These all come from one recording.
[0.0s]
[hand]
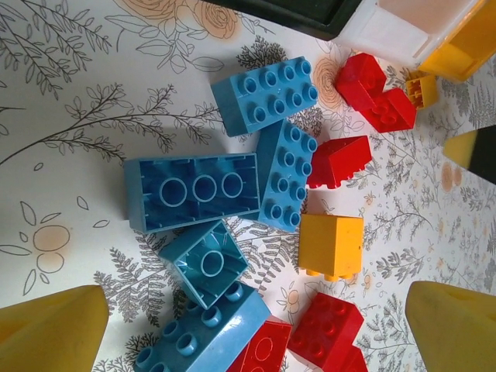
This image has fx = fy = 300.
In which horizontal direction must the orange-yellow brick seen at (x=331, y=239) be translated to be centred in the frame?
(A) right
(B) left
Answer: B
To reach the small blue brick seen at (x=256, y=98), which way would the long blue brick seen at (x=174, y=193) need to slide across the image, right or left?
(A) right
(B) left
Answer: A
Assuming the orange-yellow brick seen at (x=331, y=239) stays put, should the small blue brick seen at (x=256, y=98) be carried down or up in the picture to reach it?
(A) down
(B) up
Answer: A
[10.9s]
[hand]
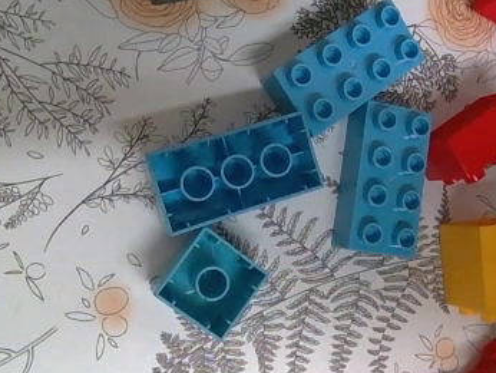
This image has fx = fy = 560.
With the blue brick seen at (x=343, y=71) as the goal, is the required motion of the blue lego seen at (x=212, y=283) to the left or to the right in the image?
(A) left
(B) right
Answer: B
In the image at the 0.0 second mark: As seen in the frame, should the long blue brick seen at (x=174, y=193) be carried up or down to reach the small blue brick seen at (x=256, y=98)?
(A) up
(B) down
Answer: A
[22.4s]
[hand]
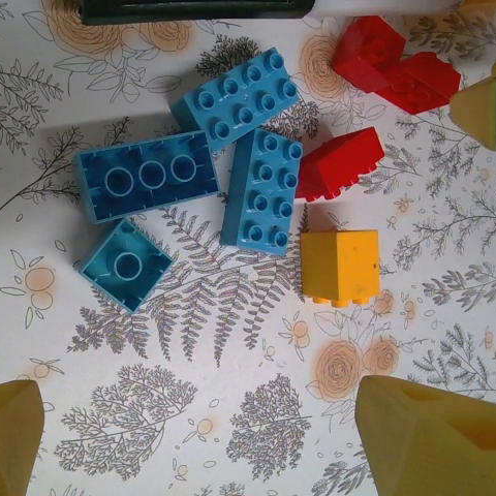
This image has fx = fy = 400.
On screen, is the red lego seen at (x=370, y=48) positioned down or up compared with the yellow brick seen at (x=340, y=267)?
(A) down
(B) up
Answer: B
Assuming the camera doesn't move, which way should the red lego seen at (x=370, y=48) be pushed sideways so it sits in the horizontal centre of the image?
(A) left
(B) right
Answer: A
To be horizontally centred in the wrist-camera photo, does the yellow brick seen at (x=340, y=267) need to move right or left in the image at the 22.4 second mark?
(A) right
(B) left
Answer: B
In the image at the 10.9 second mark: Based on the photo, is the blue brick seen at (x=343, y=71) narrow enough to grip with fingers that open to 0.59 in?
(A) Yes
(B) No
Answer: B
